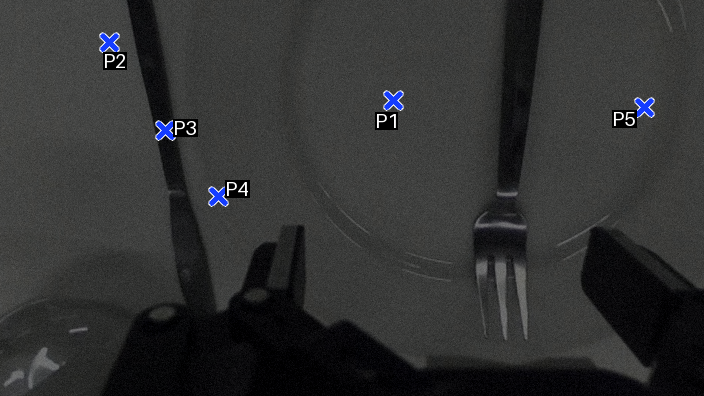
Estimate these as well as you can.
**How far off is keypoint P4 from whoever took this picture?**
About 24.5 centimetres

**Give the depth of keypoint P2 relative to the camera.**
About 24.6 centimetres

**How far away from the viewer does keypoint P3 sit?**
About 25.7 centimetres

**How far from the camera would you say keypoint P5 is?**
About 23.1 centimetres

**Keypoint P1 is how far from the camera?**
About 24.0 centimetres

